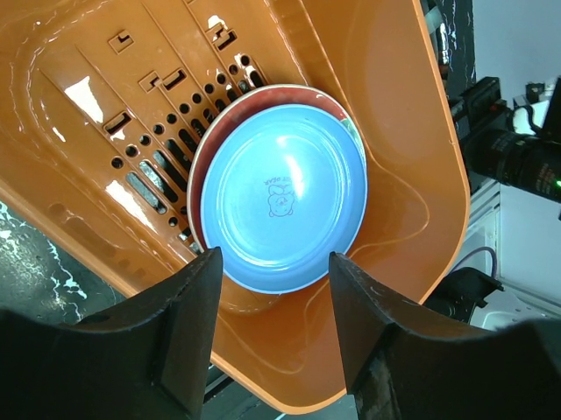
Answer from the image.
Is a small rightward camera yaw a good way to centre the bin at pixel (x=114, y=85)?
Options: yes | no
no
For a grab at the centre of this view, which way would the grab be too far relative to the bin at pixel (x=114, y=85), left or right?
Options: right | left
right
